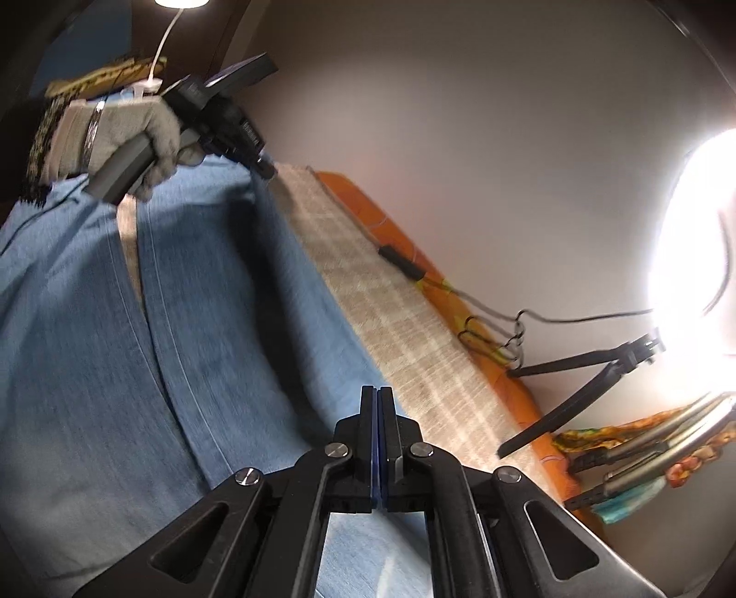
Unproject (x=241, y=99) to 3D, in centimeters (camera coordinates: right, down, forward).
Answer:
(-55.8, -96.2, 86.9)

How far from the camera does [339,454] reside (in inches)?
2.69

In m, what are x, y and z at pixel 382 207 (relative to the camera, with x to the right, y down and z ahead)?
(0.028, -0.200, 0.486)

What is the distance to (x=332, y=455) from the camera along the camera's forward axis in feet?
0.222

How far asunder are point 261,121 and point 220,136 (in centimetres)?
84.9

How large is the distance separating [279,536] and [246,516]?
11 mm

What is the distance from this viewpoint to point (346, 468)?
6.7 centimetres

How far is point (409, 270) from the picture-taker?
37.6 centimetres

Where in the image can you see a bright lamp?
(698,239)

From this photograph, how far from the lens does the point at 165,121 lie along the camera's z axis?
132 mm

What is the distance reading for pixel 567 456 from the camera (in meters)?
0.311

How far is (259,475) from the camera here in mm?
59

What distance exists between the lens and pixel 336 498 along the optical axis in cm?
5.9
